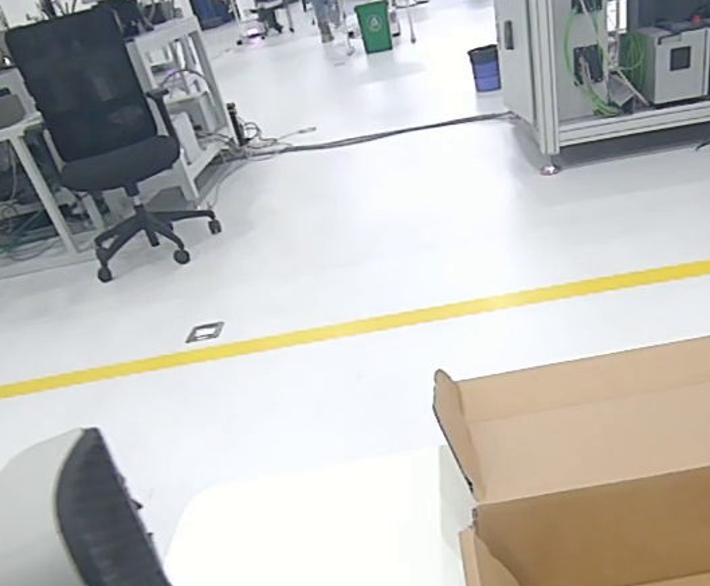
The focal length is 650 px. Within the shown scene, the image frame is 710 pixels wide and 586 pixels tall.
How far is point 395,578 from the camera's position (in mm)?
382

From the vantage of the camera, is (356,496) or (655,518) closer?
(655,518)

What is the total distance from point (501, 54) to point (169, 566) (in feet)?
11.21

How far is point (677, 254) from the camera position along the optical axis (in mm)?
2150

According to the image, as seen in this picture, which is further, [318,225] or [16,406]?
[318,225]

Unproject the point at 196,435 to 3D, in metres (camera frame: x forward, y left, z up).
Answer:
(1.848, 0.455, -0.399)

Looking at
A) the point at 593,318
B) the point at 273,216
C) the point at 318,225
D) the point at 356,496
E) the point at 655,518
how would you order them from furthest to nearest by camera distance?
the point at 273,216, the point at 318,225, the point at 593,318, the point at 356,496, the point at 655,518

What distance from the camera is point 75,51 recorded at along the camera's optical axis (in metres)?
3.15

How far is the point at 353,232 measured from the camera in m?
2.95

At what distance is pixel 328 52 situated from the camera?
20.432ft

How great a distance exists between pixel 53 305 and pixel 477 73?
298.3cm

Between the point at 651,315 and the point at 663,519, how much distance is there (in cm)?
169.0

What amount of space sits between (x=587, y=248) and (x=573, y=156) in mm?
964

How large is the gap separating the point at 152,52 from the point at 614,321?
273.8 centimetres

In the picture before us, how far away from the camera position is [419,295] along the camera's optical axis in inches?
90.21

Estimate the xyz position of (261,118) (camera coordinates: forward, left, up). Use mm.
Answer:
(4925, 631, 1164)

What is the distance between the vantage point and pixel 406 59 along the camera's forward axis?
5520 mm

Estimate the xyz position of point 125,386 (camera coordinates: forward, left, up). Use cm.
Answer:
(219.3, 75.9, -30.8)

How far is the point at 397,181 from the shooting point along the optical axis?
340.3cm

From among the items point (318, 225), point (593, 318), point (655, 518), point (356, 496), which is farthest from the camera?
point (318, 225)

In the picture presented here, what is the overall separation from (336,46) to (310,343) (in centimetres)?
484.5

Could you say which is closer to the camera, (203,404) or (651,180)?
(203,404)

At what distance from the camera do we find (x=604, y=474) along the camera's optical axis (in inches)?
12.81
